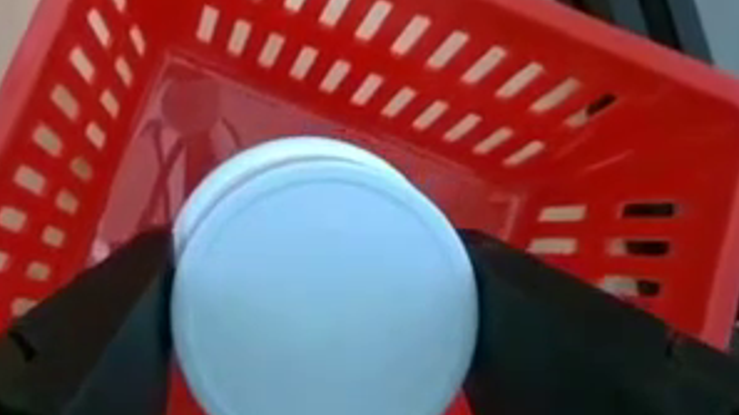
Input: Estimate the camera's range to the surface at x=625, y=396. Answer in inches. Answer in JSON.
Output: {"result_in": 2.8}
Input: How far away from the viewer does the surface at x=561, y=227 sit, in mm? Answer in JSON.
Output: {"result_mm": 168}
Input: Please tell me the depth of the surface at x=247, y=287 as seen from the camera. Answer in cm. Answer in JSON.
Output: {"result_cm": 8.8}
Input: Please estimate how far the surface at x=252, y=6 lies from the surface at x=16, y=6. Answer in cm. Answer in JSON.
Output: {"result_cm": 5.8}
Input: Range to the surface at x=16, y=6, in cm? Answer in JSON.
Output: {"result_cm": 16.0}
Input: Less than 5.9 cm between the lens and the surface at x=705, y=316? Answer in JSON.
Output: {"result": false}
